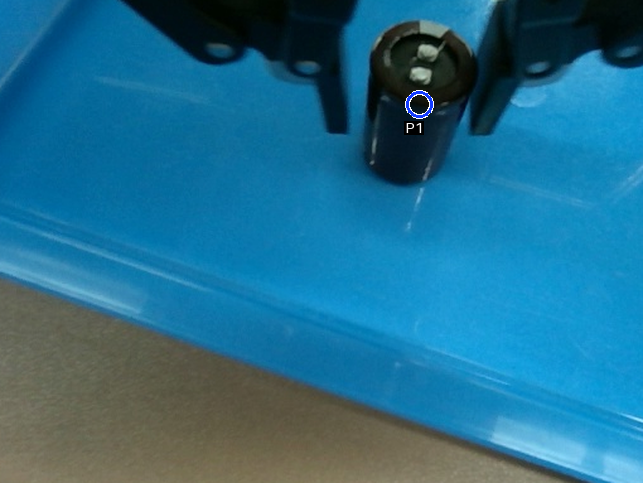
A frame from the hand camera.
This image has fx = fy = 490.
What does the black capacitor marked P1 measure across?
2.7 centimetres
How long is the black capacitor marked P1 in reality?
4.9 centimetres
